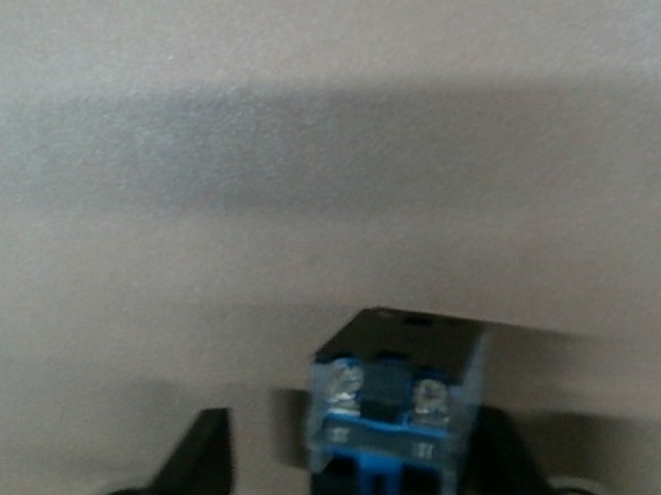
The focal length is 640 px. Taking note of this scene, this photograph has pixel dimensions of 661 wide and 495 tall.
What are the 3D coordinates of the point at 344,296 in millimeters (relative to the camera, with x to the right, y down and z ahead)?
(4, 12, 156)

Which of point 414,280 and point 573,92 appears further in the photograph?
point 414,280

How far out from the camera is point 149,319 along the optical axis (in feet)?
0.586

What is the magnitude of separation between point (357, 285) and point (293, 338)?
0.023 m

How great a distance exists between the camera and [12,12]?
0.175 meters

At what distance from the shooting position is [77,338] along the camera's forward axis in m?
0.189

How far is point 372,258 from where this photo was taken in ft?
0.497

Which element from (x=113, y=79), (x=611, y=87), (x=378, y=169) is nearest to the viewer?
(x=611, y=87)

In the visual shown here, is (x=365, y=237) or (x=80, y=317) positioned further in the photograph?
(x=80, y=317)

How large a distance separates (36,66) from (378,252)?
10.6 cm

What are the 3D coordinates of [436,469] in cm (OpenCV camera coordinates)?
(2.0, 4.1, 11.8)

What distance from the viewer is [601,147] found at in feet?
0.419

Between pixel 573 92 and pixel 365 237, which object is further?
pixel 365 237

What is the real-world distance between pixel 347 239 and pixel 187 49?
6.2 centimetres

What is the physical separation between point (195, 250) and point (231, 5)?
6.2 cm

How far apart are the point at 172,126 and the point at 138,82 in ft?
0.048

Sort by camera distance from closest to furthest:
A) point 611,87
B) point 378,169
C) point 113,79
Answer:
point 611,87 → point 378,169 → point 113,79

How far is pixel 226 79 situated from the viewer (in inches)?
6.15

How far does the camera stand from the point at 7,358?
0.655 ft

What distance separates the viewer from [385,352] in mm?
126

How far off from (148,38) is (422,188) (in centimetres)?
8.0

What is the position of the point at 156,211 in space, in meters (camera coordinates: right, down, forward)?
(-0.045, -0.010, 0.171)

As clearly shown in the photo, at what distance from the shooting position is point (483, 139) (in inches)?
5.37
